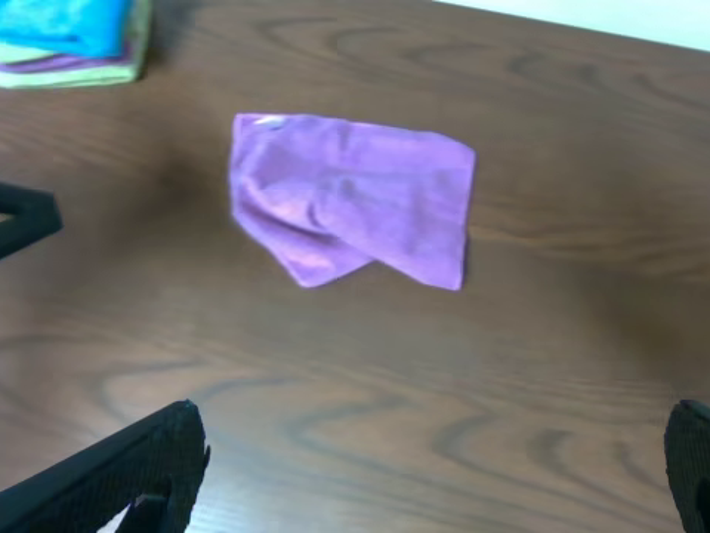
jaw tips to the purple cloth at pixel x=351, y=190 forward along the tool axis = 41 centimetres
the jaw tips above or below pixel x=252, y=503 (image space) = above
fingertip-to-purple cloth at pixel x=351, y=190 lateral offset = left: 8 centimetres
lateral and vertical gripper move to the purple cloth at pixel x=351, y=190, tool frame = left: 8 centimetres / down: 6 centimetres
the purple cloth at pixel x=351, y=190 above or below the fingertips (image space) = above
